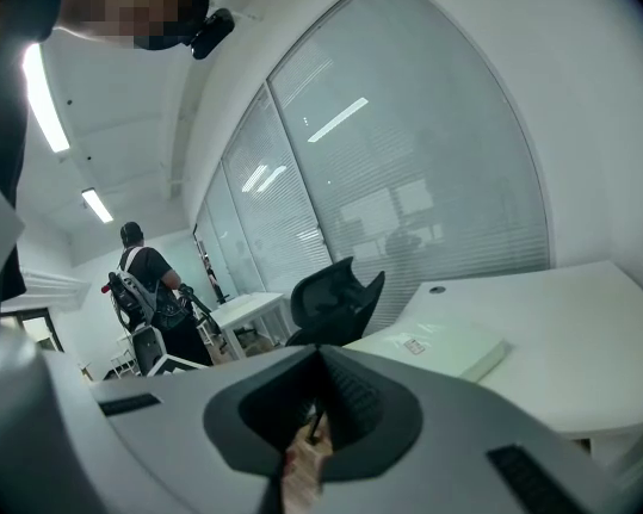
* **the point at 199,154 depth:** 2.09 meters.
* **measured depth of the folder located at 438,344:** 0.33 meters.
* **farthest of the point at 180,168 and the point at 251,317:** The point at 180,168.
